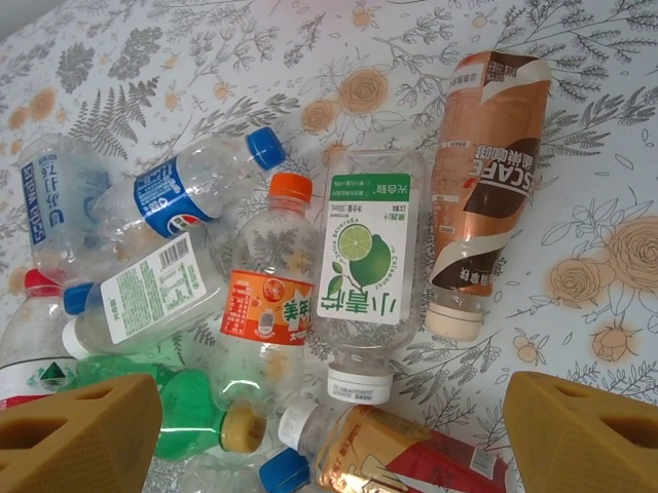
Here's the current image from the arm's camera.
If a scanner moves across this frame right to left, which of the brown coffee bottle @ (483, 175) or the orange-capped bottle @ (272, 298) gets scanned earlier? the brown coffee bottle
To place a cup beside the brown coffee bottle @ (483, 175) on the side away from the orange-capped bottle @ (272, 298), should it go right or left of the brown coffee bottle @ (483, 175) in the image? right
